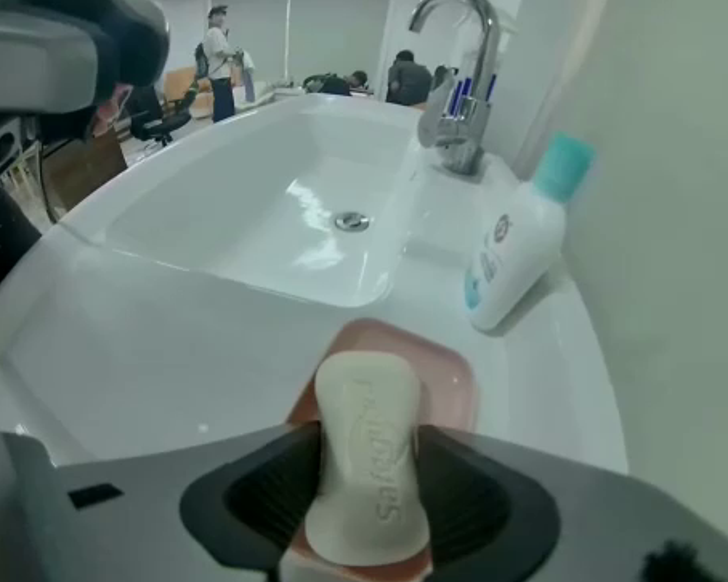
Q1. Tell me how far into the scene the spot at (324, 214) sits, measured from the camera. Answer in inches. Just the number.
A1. 18.6

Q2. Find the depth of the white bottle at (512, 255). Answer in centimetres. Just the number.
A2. 12.3

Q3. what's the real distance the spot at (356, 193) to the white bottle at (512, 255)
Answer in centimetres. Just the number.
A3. 46.7

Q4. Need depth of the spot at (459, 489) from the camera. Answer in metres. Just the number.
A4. 0.067

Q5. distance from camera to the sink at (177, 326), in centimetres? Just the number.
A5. 13.6

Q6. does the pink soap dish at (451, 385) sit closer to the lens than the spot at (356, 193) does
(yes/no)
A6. Yes.

